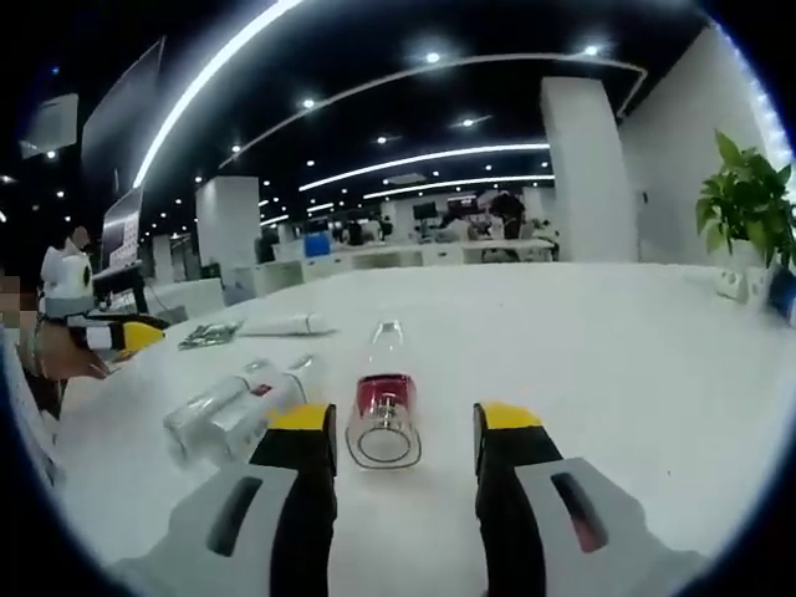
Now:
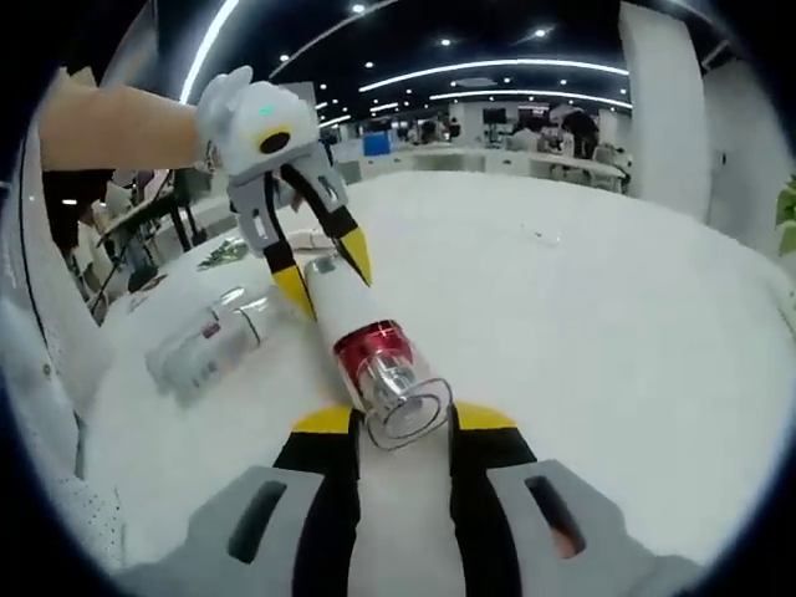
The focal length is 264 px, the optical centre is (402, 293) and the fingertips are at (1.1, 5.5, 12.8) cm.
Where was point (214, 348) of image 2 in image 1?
[264, 406]
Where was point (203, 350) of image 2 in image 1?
[255, 408]
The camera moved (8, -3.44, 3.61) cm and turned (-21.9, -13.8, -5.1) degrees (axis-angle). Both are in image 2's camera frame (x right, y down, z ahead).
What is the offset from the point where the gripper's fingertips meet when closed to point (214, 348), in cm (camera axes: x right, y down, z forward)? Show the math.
Match in image 1: (264, 406)
Lens distortion: too large to triangulate
Estimated depth ≈ 15.1 cm
Right of the camera ≈ -13.5 cm
Down from the camera ≈ 4.0 cm
From the fingertips = (right, down, depth) - fingertips = (-13.5, 4.0, 15.1) - (1.1, 5.5, 12.8) = (-14.6, -1.5, 2.3) cm
Between the fingers? no
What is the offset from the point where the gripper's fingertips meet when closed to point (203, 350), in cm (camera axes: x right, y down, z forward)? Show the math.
Match in image 1: (255, 408)
Lens distortion: too large to triangulate
Estimated depth ≈ 14.6 cm
Right of the camera ≈ -14.2 cm
Down from the camera ≈ 4.1 cm
From the fingertips = (right, down, depth) - fingertips = (-14.2, 4.1, 14.6) - (1.1, 5.5, 12.8) = (-15.3, -1.4, 1.8) cm
Between the fingers? no
